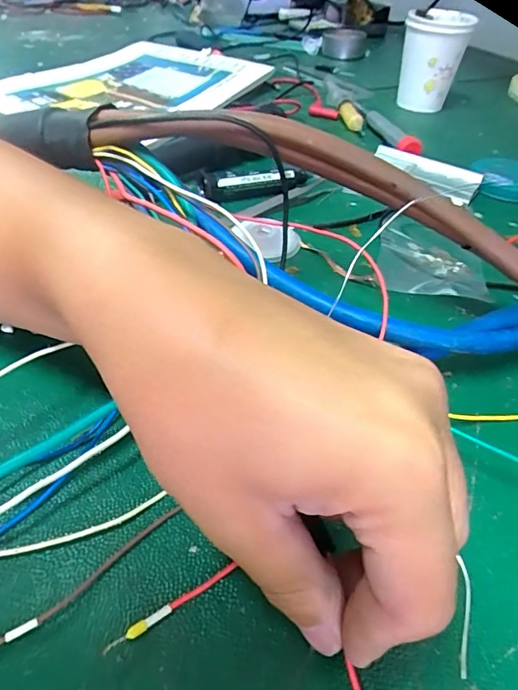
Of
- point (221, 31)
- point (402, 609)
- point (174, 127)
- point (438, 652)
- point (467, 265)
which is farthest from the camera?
point (221, 31)

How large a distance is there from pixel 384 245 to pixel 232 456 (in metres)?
0.256

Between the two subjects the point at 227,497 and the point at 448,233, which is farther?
the point at 448,233

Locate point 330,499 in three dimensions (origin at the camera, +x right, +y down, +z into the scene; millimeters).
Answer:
(16, 35, 109)

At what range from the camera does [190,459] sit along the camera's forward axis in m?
0.118

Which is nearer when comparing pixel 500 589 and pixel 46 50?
pixel 500 589

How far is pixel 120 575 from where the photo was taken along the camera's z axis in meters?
0.174

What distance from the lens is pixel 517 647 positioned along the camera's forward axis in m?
0.164

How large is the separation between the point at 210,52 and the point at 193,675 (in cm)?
69.3

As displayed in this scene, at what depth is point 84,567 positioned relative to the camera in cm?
17.5

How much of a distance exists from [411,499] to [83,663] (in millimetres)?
125

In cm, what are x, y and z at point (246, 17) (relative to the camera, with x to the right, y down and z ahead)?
(-2.5, -65.7, 95.8)

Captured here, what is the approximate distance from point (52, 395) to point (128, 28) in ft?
2.826

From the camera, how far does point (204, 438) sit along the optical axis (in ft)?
0.373

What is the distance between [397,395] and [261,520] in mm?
49

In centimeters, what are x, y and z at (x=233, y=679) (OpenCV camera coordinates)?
(-0.8, 10.6, 15.3)

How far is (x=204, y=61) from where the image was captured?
0.629 m

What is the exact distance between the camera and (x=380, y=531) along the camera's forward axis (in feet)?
0.354

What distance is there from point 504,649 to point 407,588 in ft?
0.277

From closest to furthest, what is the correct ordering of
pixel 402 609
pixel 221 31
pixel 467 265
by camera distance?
pixel 402 609, pixel 467 265, pixel 221 31

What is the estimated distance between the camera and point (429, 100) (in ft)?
1.864

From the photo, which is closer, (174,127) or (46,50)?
(174,127)

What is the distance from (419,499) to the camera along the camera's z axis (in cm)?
10.2
